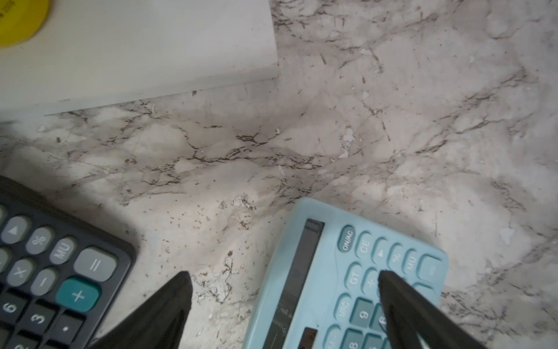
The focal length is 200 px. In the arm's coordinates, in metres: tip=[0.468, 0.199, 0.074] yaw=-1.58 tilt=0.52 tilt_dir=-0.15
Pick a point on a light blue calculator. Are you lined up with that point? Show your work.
Light blue calculator: at (318, 308)
Where the gripper would land: (275, 244)
Offset right in the image ~ 0.027 m
Offset up in the image ~ -0.032 m
Image right, in the arm's axes = (cos(yaw), sin(yaw)) = (cos(-1.58), sin(-1.58)) = (-0.009, -1.000)
Image up, in the arm's axes = (-sin(yaw), cos(yaw)) = (1.000, -0.009)
Move = offset right * image right + offset up * image up = 0.027 * (-0.009, -1.000) + (-0.032) * (1.000, -0.009) = (-0.032, -0.027) m
Target = tip + move = (0.468, 0.199) + (-0.032, -0.027) = (0.436, 0.172) m
Length of the move = sqrt((-0.032)**2 + (-0.027)**2) = 0.042 m
Lined up (within 0.02 m)? 0.042 >= 0.02, so no
